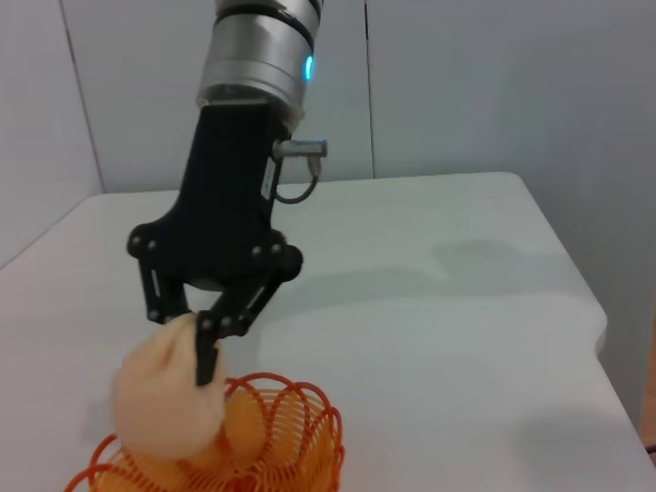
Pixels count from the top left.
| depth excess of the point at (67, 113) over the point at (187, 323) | 51.0 centimetres |
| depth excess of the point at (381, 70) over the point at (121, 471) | 48.2 centimetres |
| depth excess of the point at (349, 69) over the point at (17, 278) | 15.3 centimetres |
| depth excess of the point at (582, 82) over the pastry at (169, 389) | 50.0 centimetres |
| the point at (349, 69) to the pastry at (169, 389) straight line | 60.5 centimetres |
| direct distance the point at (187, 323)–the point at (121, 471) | 9.1 centimetres |
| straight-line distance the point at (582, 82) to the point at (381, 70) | 24.2 centimetres |
